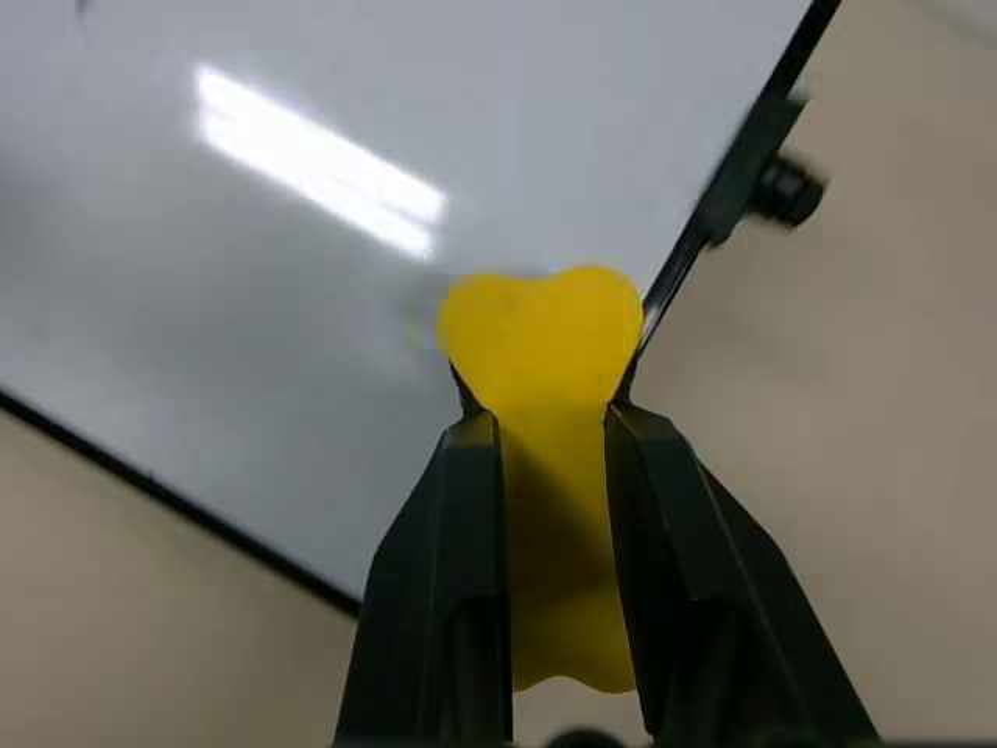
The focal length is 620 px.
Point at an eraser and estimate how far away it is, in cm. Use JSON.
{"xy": [539, 346], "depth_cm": 9.8}
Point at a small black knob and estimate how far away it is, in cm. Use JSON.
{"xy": [784, 190], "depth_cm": 12.2}
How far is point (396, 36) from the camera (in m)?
0.132
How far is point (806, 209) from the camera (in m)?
0.124
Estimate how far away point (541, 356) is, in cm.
9.7
